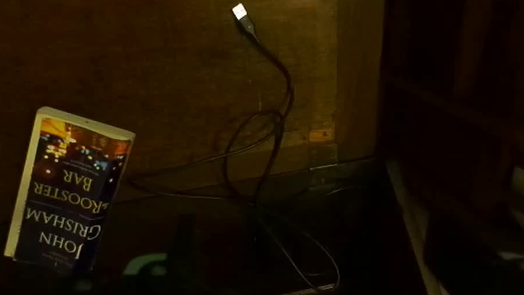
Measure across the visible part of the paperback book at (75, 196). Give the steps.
Real size: about 10.4 cm
Endpoints: (20, 180), (110, 207)
Apparent size = sqrt((110 - 20)^2 + (207 - 180)^2) = 94 px
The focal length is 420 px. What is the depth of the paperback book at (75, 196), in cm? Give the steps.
Depth = focal length * real size / apparent size = 420 * 10.4 / 94 = 46.5 cm
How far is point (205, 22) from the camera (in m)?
0.482
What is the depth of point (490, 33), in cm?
47.0
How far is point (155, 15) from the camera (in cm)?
46.8
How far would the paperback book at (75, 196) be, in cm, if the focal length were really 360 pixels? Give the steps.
Depth = focal length * real size / apparent size = 360 * 10.4 / 94 = 39.8 cm
